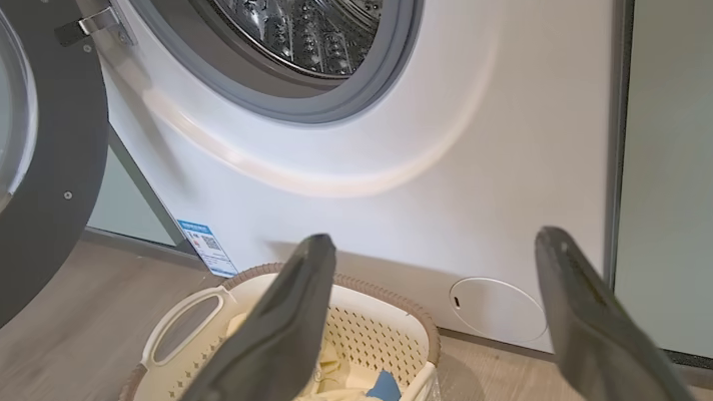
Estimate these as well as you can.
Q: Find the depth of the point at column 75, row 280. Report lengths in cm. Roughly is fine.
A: 100 cm
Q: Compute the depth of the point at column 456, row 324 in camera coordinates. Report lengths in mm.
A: 578 mm
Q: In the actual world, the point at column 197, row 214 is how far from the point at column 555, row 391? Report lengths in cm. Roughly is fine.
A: 51 cm
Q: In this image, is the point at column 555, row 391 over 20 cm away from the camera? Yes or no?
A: Yes
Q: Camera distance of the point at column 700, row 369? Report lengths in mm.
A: 440 mm
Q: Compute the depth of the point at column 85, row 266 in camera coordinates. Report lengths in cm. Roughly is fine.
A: 103 cm
